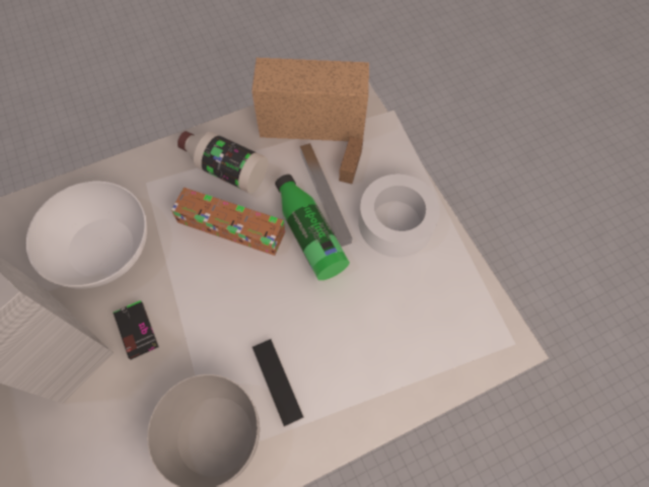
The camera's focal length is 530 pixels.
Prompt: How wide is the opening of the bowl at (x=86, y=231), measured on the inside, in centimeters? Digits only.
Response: 16

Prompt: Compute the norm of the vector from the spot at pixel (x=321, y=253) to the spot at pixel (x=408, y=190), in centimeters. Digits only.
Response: 17

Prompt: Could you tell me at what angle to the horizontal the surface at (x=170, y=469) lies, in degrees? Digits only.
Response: 80

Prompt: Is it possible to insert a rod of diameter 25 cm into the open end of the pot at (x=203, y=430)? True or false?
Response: False.

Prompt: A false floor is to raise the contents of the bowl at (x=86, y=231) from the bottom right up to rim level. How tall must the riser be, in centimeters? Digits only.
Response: 5

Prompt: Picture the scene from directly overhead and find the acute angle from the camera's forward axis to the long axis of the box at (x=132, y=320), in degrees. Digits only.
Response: 27

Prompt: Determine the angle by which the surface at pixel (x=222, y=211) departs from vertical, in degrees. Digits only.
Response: 90

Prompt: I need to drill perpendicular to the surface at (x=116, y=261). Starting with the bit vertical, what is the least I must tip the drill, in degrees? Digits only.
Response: 0

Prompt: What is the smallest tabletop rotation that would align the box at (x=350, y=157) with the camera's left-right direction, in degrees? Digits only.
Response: 74

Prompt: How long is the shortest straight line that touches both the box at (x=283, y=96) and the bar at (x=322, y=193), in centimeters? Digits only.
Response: 2

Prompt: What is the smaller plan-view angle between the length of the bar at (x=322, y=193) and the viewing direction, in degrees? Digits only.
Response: 21

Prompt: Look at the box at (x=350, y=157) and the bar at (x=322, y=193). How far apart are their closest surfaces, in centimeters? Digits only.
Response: 2

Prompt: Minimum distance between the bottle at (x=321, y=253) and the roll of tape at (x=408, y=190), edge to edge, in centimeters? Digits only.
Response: 4

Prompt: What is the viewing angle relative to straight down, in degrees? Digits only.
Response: 25

